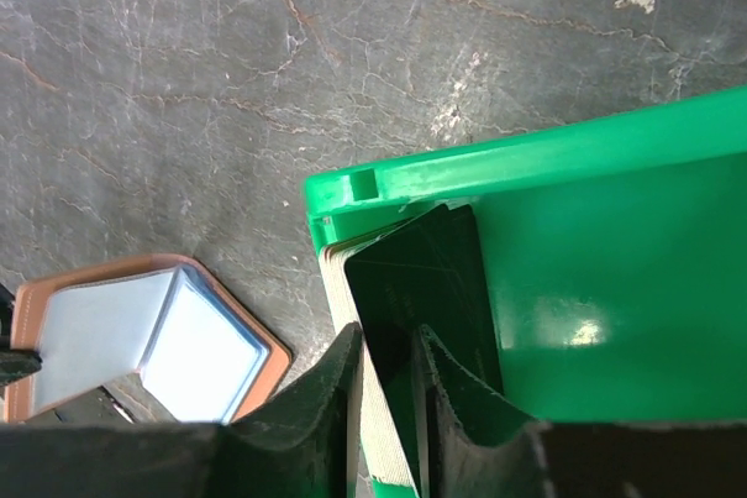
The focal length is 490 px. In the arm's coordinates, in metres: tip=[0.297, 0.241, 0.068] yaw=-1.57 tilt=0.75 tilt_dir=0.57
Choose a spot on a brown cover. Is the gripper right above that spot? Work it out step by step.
Brown cover: pixel (33, 293)
Going straight down, the gripper lands at: (448, 284)
Offset right in the picture ≈ -0.163 m
Offset up in the picture ≈ -0.005 m
Picture right, in the arm's axes = (cos(yaw), sin(yaw)) = (cos(-1.57), sin(-1.57)) = (0.001, -1.000)
Picture up, in the arm's axes = (-sin(yaw), cos(yaw)) = (1.000, 0.001)
Move = offset right × picture right + offset up × picture up = -0.163 × (0.001, -1.000) + (-0.005) × (1.000, 0.001) = (-0.005, 0.163) m
New position = tip + move = (0.297, 0.241) + (-0.005, 0.163) = (0.292, 0.404) m
Length of the move = √((-0.005)² + 0.163²) = 0.163 m
Lined up (within 0.02 m)? 0.163 ≥ 0.02, so no
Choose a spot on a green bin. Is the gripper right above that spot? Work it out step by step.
Green bin: pixel (635, 230)
Going straight down, the gripper lands at: (448, 284)
Offset right in the picture ≈ 0.066 m
Offset up in the picture ≈ 0.028 m
Picture right, in the arm's axes = (cos(yaw), sin(yaw)) = (cos(-1.57), sin(-1.57)) = (0.001, -1.000)
Picture up, in the arm's axes = (-sin(yaw), cos(yaw)) = (1.000, 0.001)
Move = offset right × picture right + offset up × picture up = 0.066 × (0.001, -1.000) + 0.028 × (1.000, 0.001) = (0.028, -0.066) m
New position = tip + move = (0.297, 0.241) + (0.028, -0.066) = (0.325, 0.175) m
Length of the move = √(0.028² + (-0.066)²) = 0.072 m
Lined up (within 0.02 m)? 0.072 ≥ 0.02, so no
